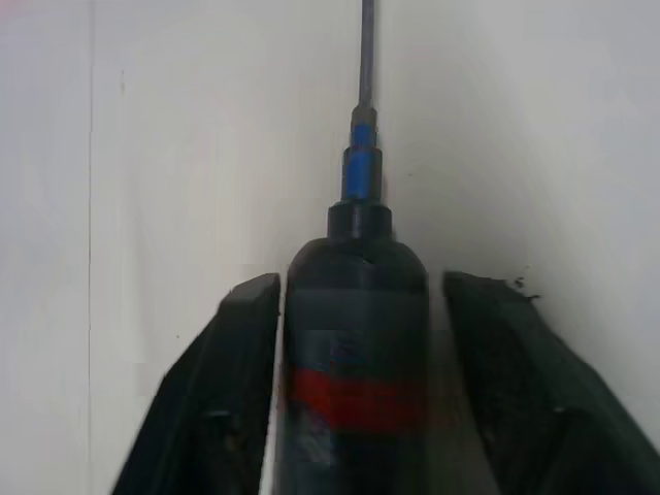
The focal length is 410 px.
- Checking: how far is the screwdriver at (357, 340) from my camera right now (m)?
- about 0.083 m
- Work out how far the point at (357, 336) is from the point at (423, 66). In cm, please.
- about 7.6 cm
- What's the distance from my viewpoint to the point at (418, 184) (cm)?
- about 10.7 cm
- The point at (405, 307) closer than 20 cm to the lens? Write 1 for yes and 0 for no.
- 1
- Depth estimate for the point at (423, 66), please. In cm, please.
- about 11.2 cm
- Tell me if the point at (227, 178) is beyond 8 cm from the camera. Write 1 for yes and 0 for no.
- 1
